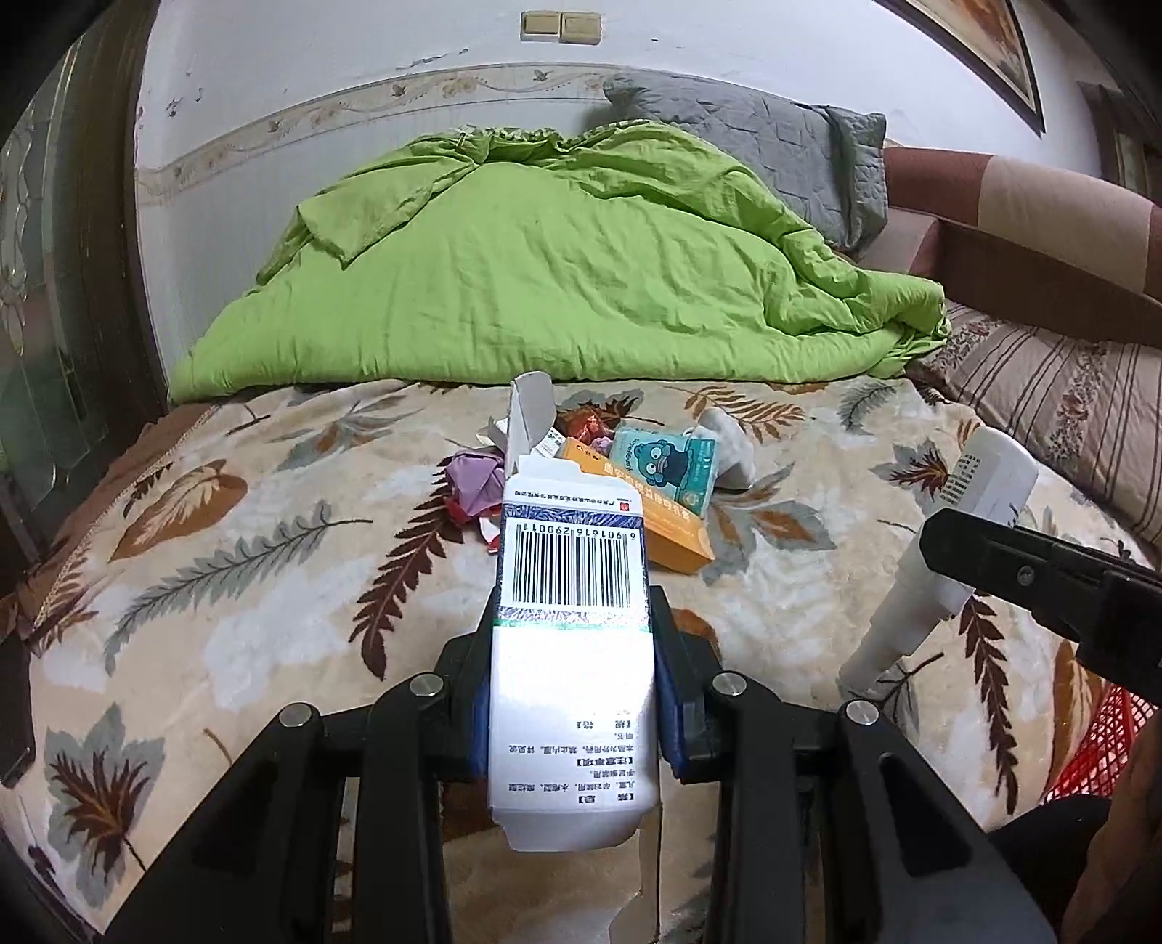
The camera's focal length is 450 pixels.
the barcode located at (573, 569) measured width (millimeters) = 17
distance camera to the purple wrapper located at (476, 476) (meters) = 0.277
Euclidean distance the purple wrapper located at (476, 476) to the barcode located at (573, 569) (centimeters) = 19.4
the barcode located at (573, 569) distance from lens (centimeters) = 9.6
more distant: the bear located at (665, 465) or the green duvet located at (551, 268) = green duvet
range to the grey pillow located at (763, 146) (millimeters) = 658
